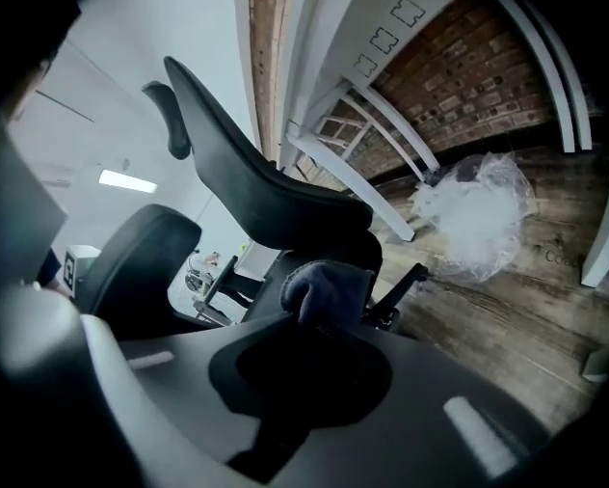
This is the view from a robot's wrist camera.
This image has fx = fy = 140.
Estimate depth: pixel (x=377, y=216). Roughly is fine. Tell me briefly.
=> Looks like 0.99 m.
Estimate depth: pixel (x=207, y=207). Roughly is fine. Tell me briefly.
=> Looks like 2.81 m.
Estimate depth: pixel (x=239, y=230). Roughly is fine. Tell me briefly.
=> Looks like 3.03 m.
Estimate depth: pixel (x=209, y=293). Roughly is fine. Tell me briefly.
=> Looks like 0.49 m.
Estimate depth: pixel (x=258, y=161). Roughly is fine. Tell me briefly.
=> Looks like 0.20 m.
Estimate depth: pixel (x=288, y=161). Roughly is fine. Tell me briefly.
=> Looks like 0.75 m.
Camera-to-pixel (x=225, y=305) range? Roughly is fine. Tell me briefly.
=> Maybe 3.41 m.
